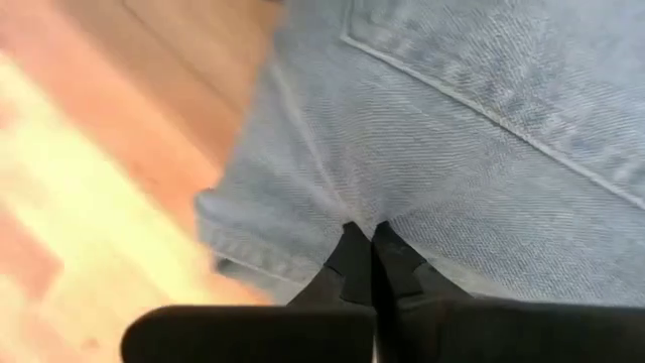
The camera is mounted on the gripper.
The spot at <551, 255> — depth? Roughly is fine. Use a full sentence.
Looking through the camera, the spot at <551, 255> is about 0.14 m away.
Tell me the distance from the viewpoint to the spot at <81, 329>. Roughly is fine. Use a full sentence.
The range from the camera to the spot at <81, 329> is 0.22 m.
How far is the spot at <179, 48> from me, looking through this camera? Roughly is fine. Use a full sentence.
The distance between the lens and the spot at <179, 48> is 0.16 m.
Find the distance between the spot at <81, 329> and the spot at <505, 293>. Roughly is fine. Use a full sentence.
A string stretched from the spot at <81, 329> to the spot at <505, 293> would measure 0.27 m.
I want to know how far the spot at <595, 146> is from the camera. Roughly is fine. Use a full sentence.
The distance between the lens and the spot at <595, 146> is 0.13 m.
